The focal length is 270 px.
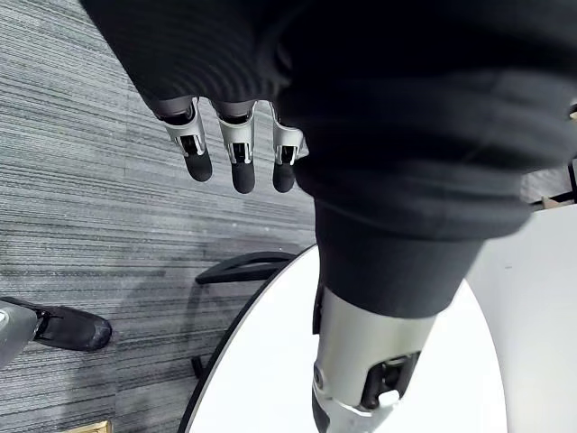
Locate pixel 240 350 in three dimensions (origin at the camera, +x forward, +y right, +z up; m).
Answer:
(0.258, -0.052, -0.117)

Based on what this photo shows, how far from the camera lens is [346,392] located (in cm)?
7.3

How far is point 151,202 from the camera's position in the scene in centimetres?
59.8

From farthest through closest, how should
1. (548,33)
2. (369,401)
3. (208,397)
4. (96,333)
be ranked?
(96,333), (208,397), (369,401), (548,33)

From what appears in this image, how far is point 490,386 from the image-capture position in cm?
54.1

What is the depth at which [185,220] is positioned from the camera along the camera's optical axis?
0.63 metres

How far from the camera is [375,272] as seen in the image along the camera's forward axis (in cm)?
6.2

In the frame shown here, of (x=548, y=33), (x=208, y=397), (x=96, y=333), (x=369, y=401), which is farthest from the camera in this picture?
(x=96, y=333)

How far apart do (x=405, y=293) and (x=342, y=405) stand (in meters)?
0.04

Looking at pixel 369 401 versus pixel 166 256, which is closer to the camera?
pixel 369 401

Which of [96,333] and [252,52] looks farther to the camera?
[96,333]

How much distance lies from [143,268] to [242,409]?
0.43 meters

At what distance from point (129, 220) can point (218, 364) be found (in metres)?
0.45

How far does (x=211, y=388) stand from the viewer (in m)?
0.24

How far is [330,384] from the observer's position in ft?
0.25

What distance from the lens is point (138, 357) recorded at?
1.799 ft

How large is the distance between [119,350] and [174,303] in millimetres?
124

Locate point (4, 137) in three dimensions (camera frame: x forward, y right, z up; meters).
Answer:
(0.484, -0.524, 0.159)

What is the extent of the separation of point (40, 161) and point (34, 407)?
43.3 cm

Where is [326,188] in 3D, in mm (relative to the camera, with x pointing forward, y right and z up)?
(61, 7, 8)

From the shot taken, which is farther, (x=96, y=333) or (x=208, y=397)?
(x=96, y=333)

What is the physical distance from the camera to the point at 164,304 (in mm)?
586

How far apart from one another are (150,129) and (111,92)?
101 mm
